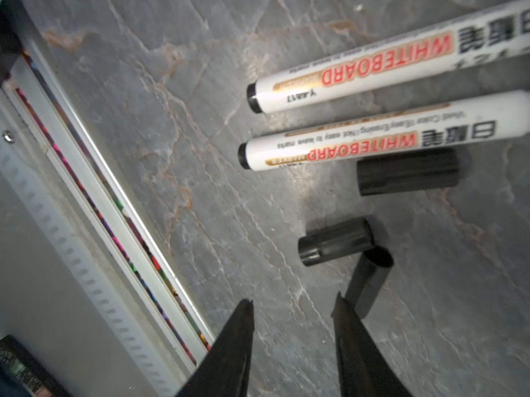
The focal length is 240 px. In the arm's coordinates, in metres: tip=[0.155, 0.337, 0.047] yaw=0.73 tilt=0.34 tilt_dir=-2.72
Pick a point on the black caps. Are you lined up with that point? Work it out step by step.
Black caps: at (337, 240)
Where the gripper would land: (306, 269)
Gap right in the image ~ 0.014 m
Gap up in the image ~ 0.017 m
Image right, in the arm's axes = (cos(yaw), sin(yaw)) = (cos(0.73), sin(0.73)) = (0.745, 0.667)
Image up, in the arm's axes = (-sin(yaw), cos(yaw)) = (-0.667, 0.745)
Move = gap right * image right + gap up * image up = 0.014 * (0.745, 0.667) + 0.017 * (-0.667, 0.745) = (-0.001, 0.022) m
New position = tip + move = (0.155, 0.337) + (-0.001, 0.022) = (0.154, 0.359) m
Distance to move = sqrt((-0.001)**2 + 0.022**2) = 0.022 m
Lined up (within 0.02 m)? 0.022 >= 0.02, so no
